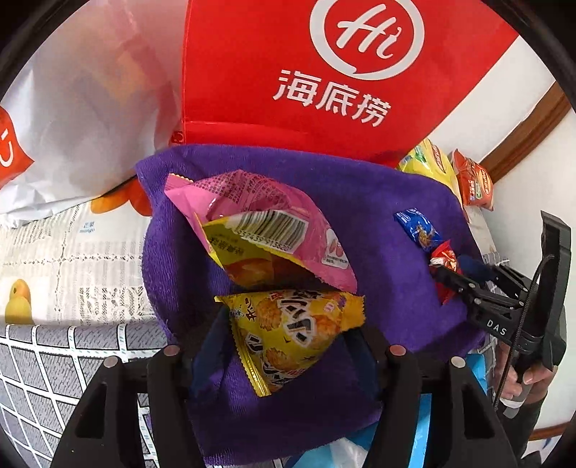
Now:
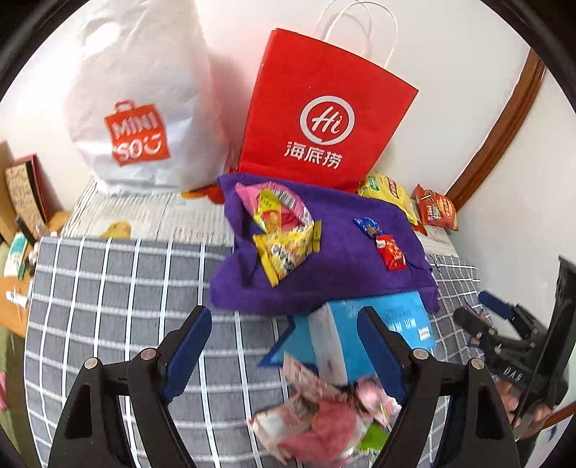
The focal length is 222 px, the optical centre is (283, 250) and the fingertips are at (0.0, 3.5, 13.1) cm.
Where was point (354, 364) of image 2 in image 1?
out of view
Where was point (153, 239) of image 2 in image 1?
[53, 316]
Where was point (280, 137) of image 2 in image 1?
[264, 62]
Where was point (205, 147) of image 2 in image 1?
[89, 117]
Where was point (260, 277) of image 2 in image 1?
[239, 386]
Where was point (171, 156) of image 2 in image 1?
[34, 159]
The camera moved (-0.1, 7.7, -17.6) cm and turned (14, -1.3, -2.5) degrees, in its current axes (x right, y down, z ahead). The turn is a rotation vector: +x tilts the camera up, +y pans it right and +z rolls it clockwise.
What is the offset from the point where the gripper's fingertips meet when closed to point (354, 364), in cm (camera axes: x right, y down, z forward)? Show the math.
Match in image 1: out of view, so can't triangulate
Estimated depth ≈ 18.4 cm
Right of the camera ≈ 6.7 cm
Down from the camera ≈ 10.9 cm
From the fingertips = (right, down, depth) - fingertips = (6.7, 10.9, 18.4) - (0.0, 3.5, 13.1) = (6.7, 7.4, 5.3) cm
If I closed now, would that point be between the fingertips? no
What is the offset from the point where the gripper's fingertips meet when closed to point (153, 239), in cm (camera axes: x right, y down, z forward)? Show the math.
Match in image 1: (53, 316)
Lens distortion: too large to triangulate
Estimated depth ≈ 25.6 cm
Right of the camera ≈ -17.2 cm
Down from the camera ≈ -1.4 cm
From the fingertips = (right, down, depth) - fingertips = (-17.2, -1.4, 25.6) - (0.0, 3.5, 13.1) = (-17.2, -4.9, 12.5) cm
If I closed now, would that point be between the fingertips? no
